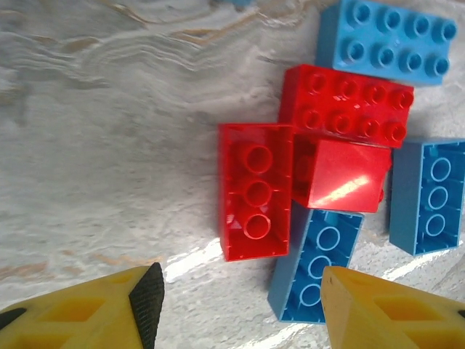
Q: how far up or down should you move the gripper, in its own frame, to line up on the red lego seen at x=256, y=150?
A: 25 mm up.
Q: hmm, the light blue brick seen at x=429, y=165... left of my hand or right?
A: Right.
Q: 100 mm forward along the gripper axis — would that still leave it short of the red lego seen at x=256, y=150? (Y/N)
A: N.
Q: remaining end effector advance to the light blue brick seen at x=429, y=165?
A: 71 mm.
